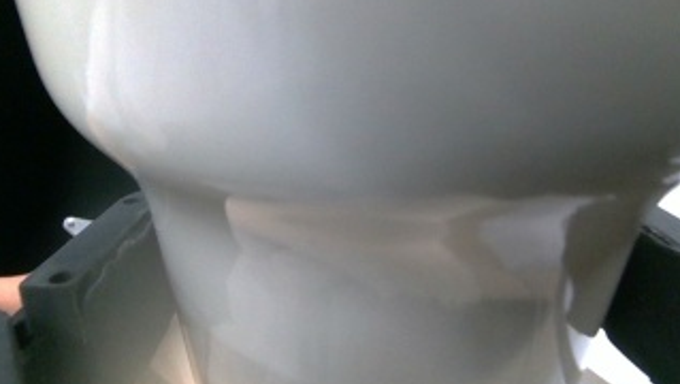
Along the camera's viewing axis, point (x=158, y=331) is 0.084 m out.
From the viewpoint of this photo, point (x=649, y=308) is 0.077 m away.
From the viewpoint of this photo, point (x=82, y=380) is 0.067 m away.
